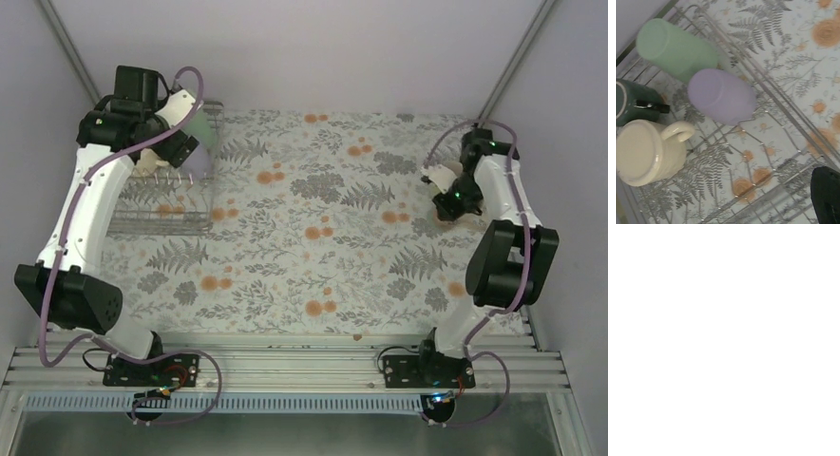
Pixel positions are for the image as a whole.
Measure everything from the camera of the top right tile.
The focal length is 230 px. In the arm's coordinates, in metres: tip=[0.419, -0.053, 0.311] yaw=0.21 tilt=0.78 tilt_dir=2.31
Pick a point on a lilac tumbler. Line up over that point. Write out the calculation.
Lilac tumbler: pixel (722, 95)
Where the gripper would land: (789, 155)
Gap right in the picture: about -0.057 m
Gap up in the picture: about 0.076 m
Picture right, in the arm's axes = (cos(yaw), sin(yaw)) = (cos(0.21), sin(0.21)) = (0.978, 0.208)
Picture up, in the arm's axes = (-sin(yaw), cos(yaw)) = (-0.208, 0.978)
Move = gap right * picture right + gap up * picture up = -0.057 * (0.978, 0.208) + 0.076 * (-0.208, 0.978) = (-0.072, 0.062) m
New position = tip + move = (0.419, -0.053) + (-0.072, 0.062) = (0.347, 0.009) m
Distance to move = sqrt((-0.072)^2 + 0.062^2) = 0.095 m
Already lined up (within 0.02 m)? 0.095 >= 0.02, so no
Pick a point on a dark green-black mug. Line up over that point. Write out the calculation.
Dark green-black mug: pixel (619, 100)
Where the gripper would land: (789, 155)
Gap right in the picture: about -0.250 m
Gap up in the picture: about 0.091 m
Picture right, in the arm's axes = (cos(yaw), sin(yaw)) = (cos(0.21), sin(0.21)) = (0.978, 0.208)
Picture up, in the arm's axes = (-sin(yaw), cos(yaw)) = (-0.208, 0.978)
Move = gap right * picture right + gap up * picture up = -0.250 * (0.978, 0.208) + 0.091 * (-0.208, 0.978) = (-0.263, 0.037) m
New position = tip + move = (0.419, -0.053) + (-0.263, 0.037) = (0.156, -0.016) m
Distance to move = sqrt((-0.263)^2 + 0.037^2) = 0.266 m
Already lined up (within 0.02 m)? 0.266 >= 0.02, so no
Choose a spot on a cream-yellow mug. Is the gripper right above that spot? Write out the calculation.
Cream-yellow mug: pixel (649, 153)
Where the gripper would land: (789, 155)
Gap right in the picture: about -0.185 m
Gap up in the picture: about 0.005 m
Picture right, in the arm's axes = (cos(yaw), sin(yaw)) = (cos(0.21), sin(0.21)) = (0.978, 0.208)
Picture up, in the arm's axes = (-sin(yaw), cos(yaw)) = (-0.208, 0.978)
Move = gap right * picture right + gap up * picture up = -0.185 * (0.978, 0.208) + 0.005 * (-0.208, 0.978) = (-0.182, -0.034) m
New position = tip + move = (0.419, -0.053) + (-0.182, -0.034) = (0.237, -0.087) m
Distance to move = sqrt((-0.182)^2 + (-0.034)^2) = 0.185 m
Lined up (within 0.02 m)? 0.185 >= 0.02, so no
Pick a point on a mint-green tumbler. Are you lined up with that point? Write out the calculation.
Mint-green tumbler: pixel (674, 51)
Where the gripper would land: (789, 155)
Gap right in the picture: about -0.122 m
Gap up in the picture: about 0.145 m
Picture right, in the arm's axes = (cos(yaw), sin(yaw)) = (cos(0.21), sin(0.21)) = (0.978, 0.208)
Picture up, in the arm's axes = (-sin(yaw), cos(yaw)) = (-0.208, 0.978)
Move = gap right * picture right + gap up * picture up = -0.122 * (0.978, 0.208) + 0.145 * (-0.208, 0.978) = (-0.149, 0.116) m
New position = tip + move = (0.419, -0.053) + (-0.149, 0.116) = (0.270, 0.063) m
Distance to move = sqrt((-0.149)^2 + 0.116^2) = 0.189 m
Lined up (within 0.02 m)? 0.189 >= 0.02, so no
